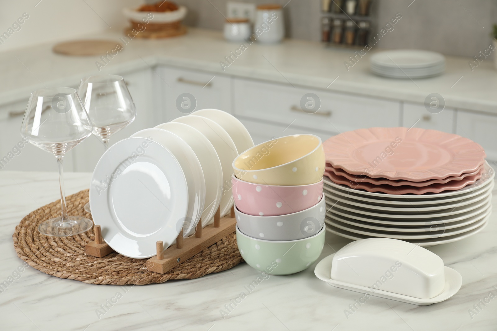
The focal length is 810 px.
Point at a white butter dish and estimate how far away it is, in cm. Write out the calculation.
Pixel: (390, 271)
Endpoints: (321, 261), (461, 282)
Apparent span = √((461 - 321)² + (282 - 261)²) = 142 px
Real span ≈ 20.0 cm
Depth = focal length · real span / apparent span = 810 · 20.0 / 142 = 114.1 cm
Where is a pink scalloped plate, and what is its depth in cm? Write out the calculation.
Pixel: (403, 153)
Endpoints: (324, 149), (485, 156)
Apparent span = √((485 - 324)² + (156 - 149)²) = 161 px
Real span ≈ 27.1 cm
Depth = focal length · real span / apparent span = 810 · 27.1 / 161 = 136.3 cm
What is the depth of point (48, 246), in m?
1.298
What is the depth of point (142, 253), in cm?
124.2
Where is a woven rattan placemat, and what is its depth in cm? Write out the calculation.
Pixel: (108, 265)
Endpoints: (14, 241), (241, 261)
Apparent span = √((241 - 14)² + (261 - 241)²) = 228 px
Real span ≈ 35.2 cm
Depth = focal length · real span / apparent span = 810 · 35.2 / 228 = 125.1 cm
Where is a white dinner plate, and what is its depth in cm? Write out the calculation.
Pixel: (406, 200)
Endpoints: (323, 190), (491, 188)
Apparent span = √((491 - 323)² + (190 - 188)²) = 168 px
Real span ≈ 25.9 cm
Depth = focal length · real span / apparent span = 810 · 25.9 / 168 = 124.9 cm
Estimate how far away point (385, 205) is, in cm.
125.2
